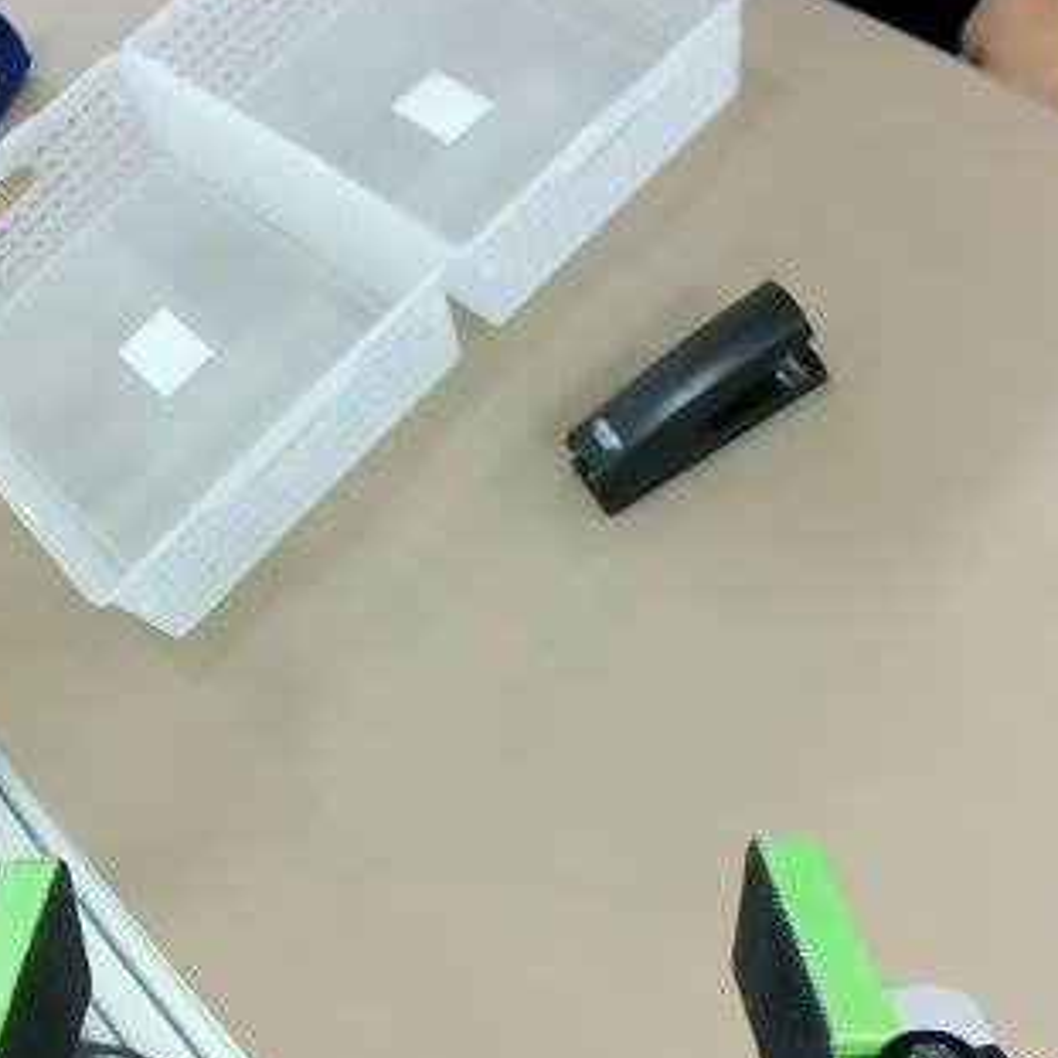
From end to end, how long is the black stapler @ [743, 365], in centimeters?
11.6 centimeters.
